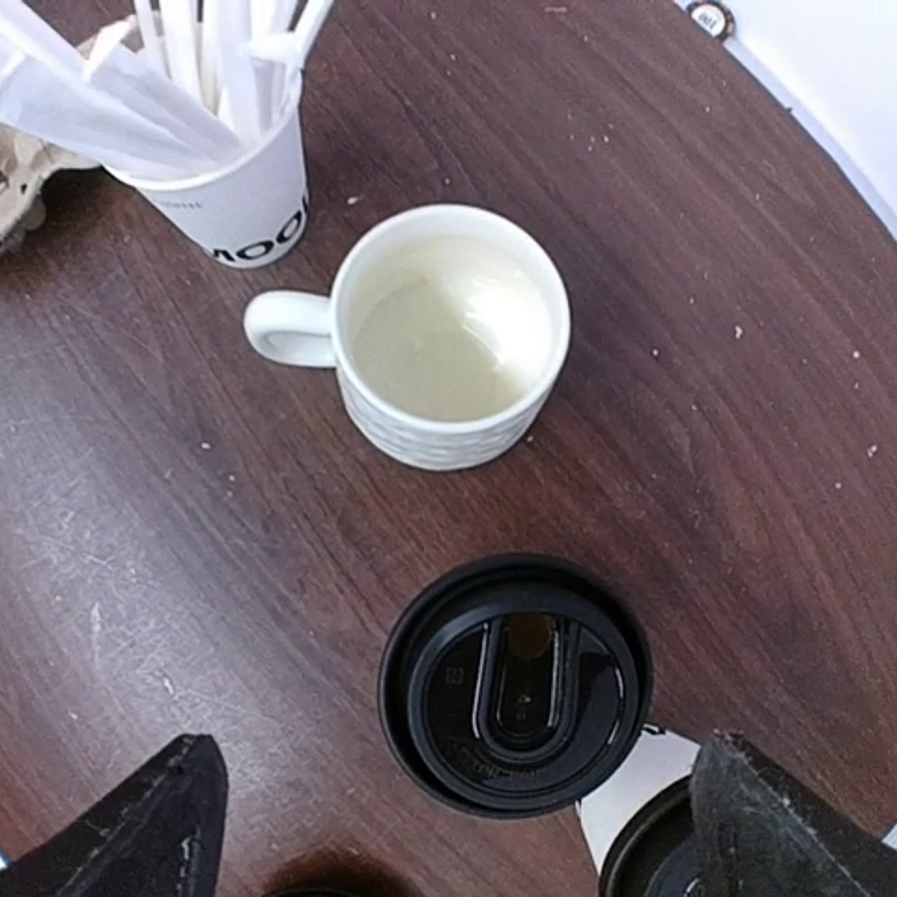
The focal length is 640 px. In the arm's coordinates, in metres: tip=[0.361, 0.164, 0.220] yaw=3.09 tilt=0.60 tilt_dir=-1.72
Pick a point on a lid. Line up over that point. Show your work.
Lid: pixel (516, 671)
Where the gripper would land: (439, 684)
Gap right in the picture ≈ 0.024 m
Gap up in the picture ≈ 0.002 m
Picture right, in the arm's axes = (cos(yaw), sin(yaw)) = (cos(3.09), sin(3.09)) = (-0.999, 0.052)
Picture up, in the arm's axes = (-sin(yaw), cos(yaw)) = (-0.052, -0.999)
Move = gap right · picture right + gap up · picture up = 0.024 · (-0.999, 0.052) + 0.002 · (-0.052, -0.999) = (-0.024, -0.001) m
Goal = tip + move = (0.361, 0.164) + (-0.024, -0.001) = (0.337, 0.163) m
Length of the move = √((-0.024)² + (-0.001)²) = 0.024 m
Lined up already (within 0.02 m)? 0.024 ≥ 0.02, so no
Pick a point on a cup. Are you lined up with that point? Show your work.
Cup: pixel (441, 331)
Where the gripper would land: (439, 684)
Gap right in the picture ≈ 0.008 m
Gap up in the picture ≈ 0.148 m
Picture right, in the arm's axes = (cos(yaw), sin(yaw)) = (cos(3.09), sin(3.09)) = (-0.999, 0.052)
Picture up, in the arm's axes = (-sin(yaw), cos(yaw)) = (-0.052, -0.999)
Move = gap right · picture right + gap up · picture up = 0.008 · (-0.999, 0.052) + 0.148 · (-0.052, -0.999) = (-0.016, -0.147) m
Goal = tip + move = (0.361, 0.164) + (-0.016, -0.147) = (0.345, 0.017) m
Length of the move = √((-0.016)² + (-0.147)²) = 0.148 m
Lined up (within 0.02 m)? 0.148 ≥ 0.02, so no
